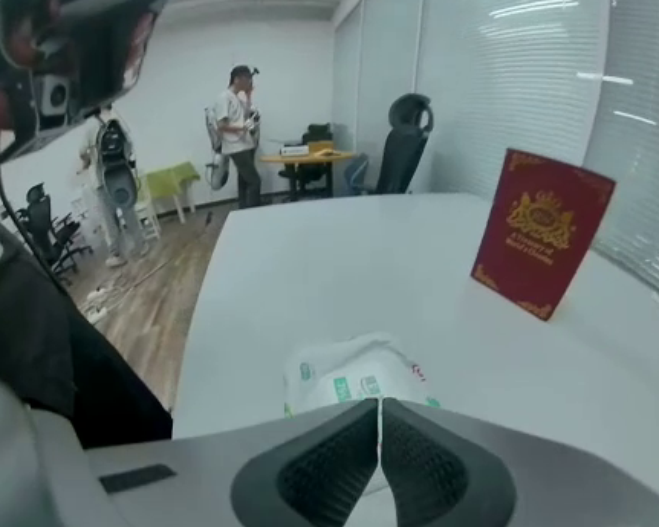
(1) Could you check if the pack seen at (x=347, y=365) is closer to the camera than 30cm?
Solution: yes
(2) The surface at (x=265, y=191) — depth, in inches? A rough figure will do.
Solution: 145in
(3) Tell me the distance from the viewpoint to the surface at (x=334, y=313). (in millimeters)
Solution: 316mm
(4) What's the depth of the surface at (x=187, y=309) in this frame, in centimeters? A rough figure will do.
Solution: 160cm
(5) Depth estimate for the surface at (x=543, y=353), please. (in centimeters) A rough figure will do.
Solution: 20cm
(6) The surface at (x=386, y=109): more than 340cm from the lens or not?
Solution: no
